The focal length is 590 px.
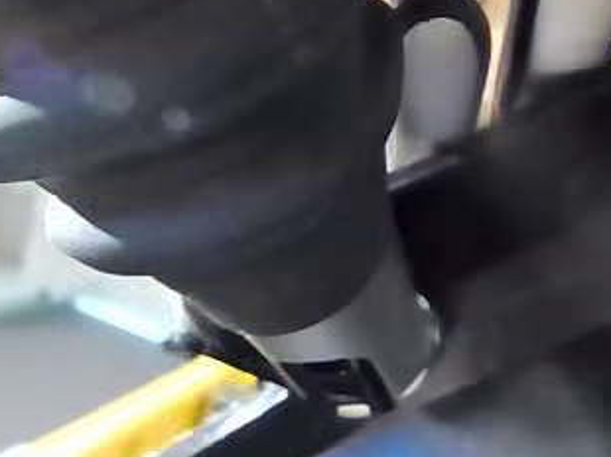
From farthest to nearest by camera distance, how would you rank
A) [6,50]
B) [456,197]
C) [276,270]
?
1. [456,197]
2. [276,270]
3. [6,50]

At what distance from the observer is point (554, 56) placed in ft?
0.327

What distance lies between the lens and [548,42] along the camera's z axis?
0.323ft

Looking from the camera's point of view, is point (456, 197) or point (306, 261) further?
point (456, 197)

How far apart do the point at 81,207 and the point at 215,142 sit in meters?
0.019

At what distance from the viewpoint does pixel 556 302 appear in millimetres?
109

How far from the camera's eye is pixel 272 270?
7.7 cm

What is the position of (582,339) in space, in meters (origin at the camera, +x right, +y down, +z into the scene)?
(0.051, 0.020, 0.109)

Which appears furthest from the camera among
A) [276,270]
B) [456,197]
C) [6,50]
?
[456,197]

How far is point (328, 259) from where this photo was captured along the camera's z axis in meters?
0.078

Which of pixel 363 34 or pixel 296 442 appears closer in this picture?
pixel 363 34

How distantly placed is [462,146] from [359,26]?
0.165ft

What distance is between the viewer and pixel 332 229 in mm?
75

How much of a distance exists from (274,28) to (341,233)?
29 millimetres

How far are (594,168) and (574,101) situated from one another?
0.040ft

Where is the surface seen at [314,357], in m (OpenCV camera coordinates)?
(0.001, 0.020, 0.095)

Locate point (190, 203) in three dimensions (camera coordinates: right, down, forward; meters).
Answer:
(-0.013, -0.003, 0.069)

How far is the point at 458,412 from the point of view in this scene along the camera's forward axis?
121 millimetres

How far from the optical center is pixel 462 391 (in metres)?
0.118

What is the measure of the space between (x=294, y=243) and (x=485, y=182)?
0.048 meters

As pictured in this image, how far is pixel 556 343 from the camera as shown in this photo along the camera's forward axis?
0.362ft

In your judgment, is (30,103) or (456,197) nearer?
(30,103)

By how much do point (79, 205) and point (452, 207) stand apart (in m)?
0.067
